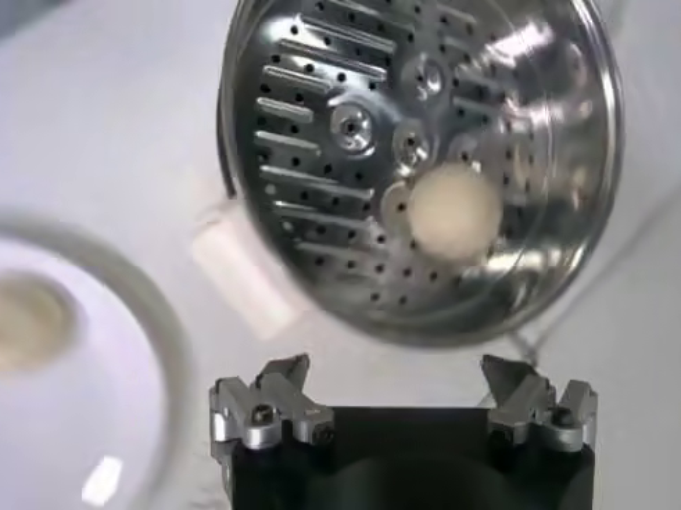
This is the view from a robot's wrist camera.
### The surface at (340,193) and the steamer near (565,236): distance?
Around 17.4 centimetres

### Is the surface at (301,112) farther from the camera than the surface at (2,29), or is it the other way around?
The surface at (2,29)

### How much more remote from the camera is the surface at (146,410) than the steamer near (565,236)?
Around 10.3 centimetres

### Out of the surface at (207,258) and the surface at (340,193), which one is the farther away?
The surface at (340,193)

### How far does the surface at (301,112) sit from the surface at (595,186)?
Around 23.1 centimetres

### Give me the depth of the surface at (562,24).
Around 34.7 centimetres

